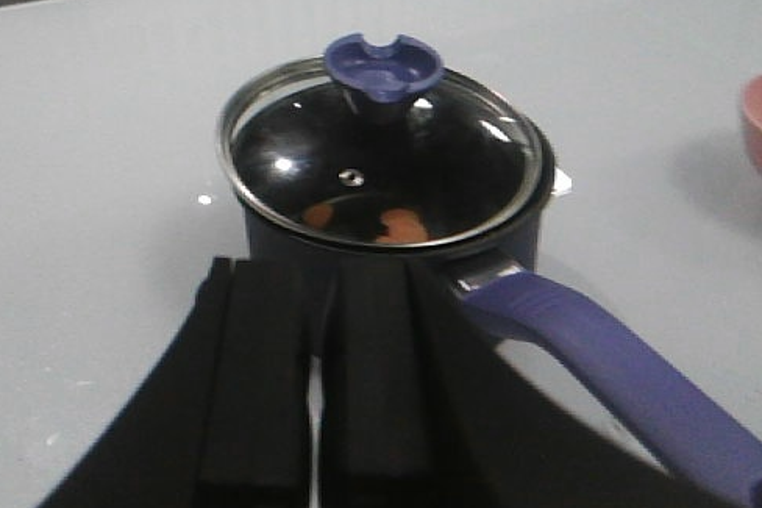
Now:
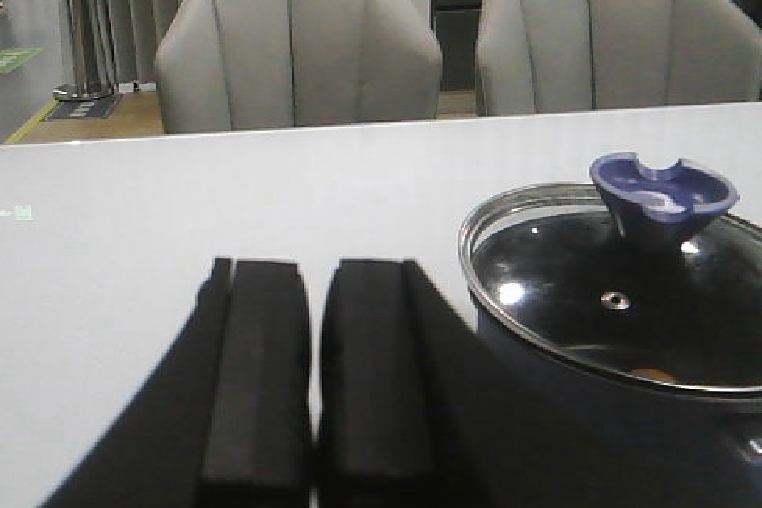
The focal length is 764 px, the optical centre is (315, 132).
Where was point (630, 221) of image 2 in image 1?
[359, 101]
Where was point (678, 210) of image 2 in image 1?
[397, 87]
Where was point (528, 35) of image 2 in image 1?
out of view
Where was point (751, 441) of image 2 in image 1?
[461, 281]
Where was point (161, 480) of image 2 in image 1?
on the gripper
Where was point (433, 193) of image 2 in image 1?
[201, 57]
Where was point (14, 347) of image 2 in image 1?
out of view
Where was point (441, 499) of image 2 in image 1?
on the gripper
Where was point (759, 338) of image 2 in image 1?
[465, 189]
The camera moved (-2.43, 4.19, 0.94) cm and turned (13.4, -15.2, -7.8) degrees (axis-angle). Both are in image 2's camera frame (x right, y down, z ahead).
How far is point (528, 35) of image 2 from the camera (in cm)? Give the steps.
Same point in image 1: out of view, so can't triangulate
Depth ~ 131.3 cm
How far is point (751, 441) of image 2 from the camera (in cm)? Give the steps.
Same point in image 1: (461, 281)
Lens distortion: small
With the camera's turn undone = (461, 281) rotated by (-13.4, 15.2, 7.8) degrees = (671, 542)
Disparity in y = 542 - 441 = 101 px
Pixels from centre = 542 - 132 = 410 px
Depth = (focal length * move down - pixels from centre * move ahead) / disparity = (764 * 4.19 - 410 * 0.94) / 101 = (3201.16 - 385.4) / 101 = 2815.76 / 101 = 27.9 cm
